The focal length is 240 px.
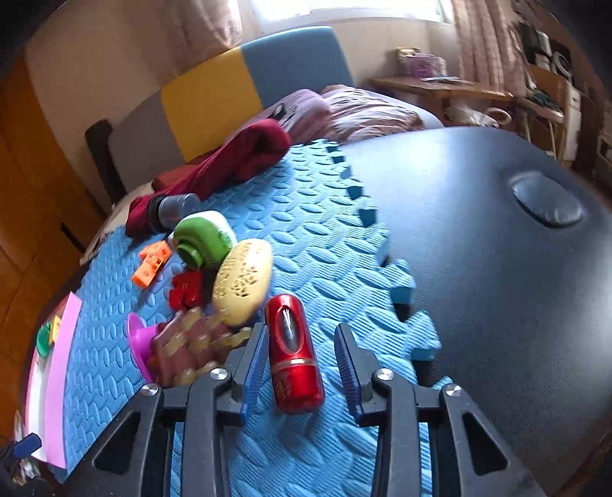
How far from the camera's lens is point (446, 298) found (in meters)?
0.144

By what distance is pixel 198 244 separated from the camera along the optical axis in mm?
182

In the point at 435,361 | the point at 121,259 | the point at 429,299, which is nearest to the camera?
the point at 435,361

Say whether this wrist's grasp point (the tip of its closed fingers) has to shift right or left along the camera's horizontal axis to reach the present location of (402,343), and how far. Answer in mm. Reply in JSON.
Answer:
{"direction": "right", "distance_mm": 60}

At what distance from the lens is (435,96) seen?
545mm

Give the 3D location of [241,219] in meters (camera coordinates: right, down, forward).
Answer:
(-0.068, -0.055, 0.262)

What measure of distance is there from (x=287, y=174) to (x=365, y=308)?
23.1 centimetres

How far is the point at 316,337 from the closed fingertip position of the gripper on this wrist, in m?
0.020

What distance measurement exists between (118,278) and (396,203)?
15.48 inches

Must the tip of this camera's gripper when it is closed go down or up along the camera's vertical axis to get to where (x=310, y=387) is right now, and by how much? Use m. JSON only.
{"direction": "down", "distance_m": 0.023}

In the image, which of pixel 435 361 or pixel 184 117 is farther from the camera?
pixel 184 117

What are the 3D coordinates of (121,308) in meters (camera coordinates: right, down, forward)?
(-0.225, 0.052, 0.230)

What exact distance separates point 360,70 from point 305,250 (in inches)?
47.84

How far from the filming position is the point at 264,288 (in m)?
0.162

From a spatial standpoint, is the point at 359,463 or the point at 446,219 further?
the point at 446,219

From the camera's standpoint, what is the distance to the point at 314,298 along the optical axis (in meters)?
0.166

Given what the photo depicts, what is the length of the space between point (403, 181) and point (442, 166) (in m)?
0.082

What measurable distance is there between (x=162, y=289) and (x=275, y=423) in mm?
186

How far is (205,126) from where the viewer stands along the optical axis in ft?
2.474

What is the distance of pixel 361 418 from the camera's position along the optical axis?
6.4 centimetres

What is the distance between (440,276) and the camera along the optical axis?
0.515ft

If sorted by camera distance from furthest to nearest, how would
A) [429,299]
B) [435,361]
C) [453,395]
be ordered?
[429,299] > [435,361] > [453,395]

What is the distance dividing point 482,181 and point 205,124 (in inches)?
36.27

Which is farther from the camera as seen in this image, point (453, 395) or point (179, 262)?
point (179, 262)

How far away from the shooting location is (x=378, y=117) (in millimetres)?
406

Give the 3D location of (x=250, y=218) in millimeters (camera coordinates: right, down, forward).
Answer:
(-57, -55, 258)

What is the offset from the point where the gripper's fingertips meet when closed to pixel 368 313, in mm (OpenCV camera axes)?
(43, -6, 16)
